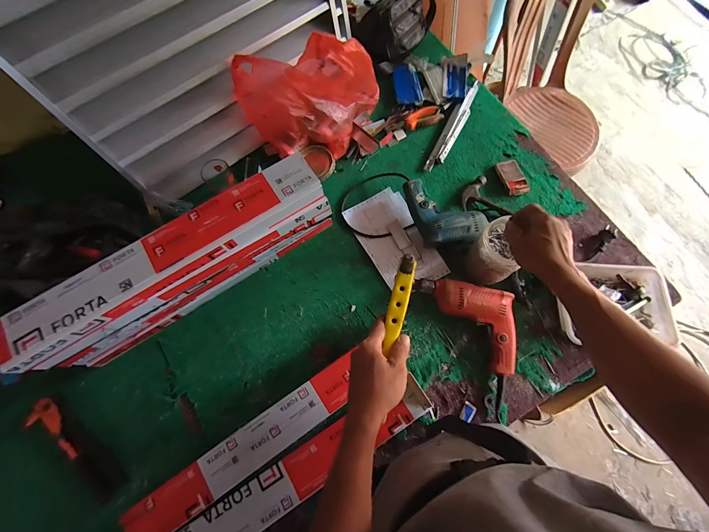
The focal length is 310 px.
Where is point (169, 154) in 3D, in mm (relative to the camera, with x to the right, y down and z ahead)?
(-431, -259, 726)

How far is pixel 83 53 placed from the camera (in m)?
0.583

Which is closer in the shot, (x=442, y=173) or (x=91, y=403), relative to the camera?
(x=91, y=403)

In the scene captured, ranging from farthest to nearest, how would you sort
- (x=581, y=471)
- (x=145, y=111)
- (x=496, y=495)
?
(x=581, y=471)
(x=145, y=111)
(x=496, y=495)

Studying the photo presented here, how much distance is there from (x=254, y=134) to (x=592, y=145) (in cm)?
109.7

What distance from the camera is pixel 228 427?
0.616 meters

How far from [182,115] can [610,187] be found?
5.862 feet

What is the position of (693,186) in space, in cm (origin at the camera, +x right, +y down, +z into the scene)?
(161.2, -37.9, 148.3)

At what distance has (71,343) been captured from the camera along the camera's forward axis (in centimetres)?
51.9

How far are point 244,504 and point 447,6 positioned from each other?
5.023ft

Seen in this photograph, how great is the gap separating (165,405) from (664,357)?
792 millimetres

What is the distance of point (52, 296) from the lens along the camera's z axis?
1.702 feet

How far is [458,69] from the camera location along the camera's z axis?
84.7 cm

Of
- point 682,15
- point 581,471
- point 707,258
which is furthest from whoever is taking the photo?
point 682,15

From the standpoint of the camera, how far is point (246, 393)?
25.07 inches

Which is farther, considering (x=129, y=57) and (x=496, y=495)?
(x=129, y=57)

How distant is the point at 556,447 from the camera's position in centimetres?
114.6

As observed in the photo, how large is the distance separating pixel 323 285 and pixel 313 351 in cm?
14.4

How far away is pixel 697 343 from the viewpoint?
1.268 m

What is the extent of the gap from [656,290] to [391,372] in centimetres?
64.0

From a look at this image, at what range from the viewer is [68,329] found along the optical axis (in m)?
0.508

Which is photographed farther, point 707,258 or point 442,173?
point 707,258

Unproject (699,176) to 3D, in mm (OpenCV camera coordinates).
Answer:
(1648, -427, 1489)
